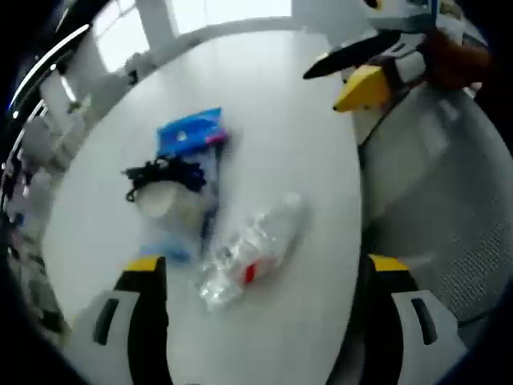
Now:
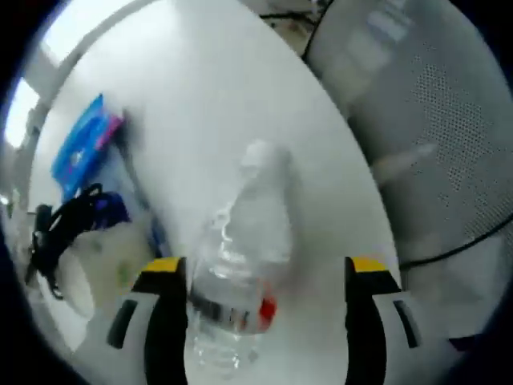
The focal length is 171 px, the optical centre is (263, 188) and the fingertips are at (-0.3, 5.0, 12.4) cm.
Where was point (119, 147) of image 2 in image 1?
[216, 149]
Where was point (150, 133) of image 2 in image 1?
[240, 153]
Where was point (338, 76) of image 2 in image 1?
[382, 171]
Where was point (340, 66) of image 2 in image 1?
[383, 163]
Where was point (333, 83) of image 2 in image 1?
[375, 174]
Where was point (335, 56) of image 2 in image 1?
[385, 151]
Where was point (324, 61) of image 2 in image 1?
[375, 154]
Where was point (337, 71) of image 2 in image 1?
[383, 166]
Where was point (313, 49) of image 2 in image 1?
[372, 141]
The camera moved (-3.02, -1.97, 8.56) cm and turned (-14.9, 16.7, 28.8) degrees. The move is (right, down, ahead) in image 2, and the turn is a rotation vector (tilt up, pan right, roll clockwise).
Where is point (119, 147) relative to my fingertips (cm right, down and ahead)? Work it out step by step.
In image 1: (216, 149)
Lens distortion: too large to triangulate
Depth ≈ 14.1 cm
Right of the camera ≈ -16.8 cm
Down from the camera ≈ -4.8 cm
From the fingertips = (right, down, depth) − fingertips = (-16.8, -4.8, 14.1) − (-0.3, 5.0, 12.4) = (-16.5, -9.8, 1.7) cm
Would closing now pinch that exact spot? no
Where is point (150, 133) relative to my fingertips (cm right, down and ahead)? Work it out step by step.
In image 1: (240, 153)
Lens distortion: too large to triangulate
Depth ≈ 15.0 cm
Right of the camera ≈ -12.4 cm
Down from the camera ≈ -6.0 cm
From the fingertips = (right, down, depth) − fingertips = (-12.4, -6.0, 15.0) − (-0.3, 5.0, 12.4) = (-12.1, -11.0, 2.6) cm
Would closing now pinch that exact spot? no
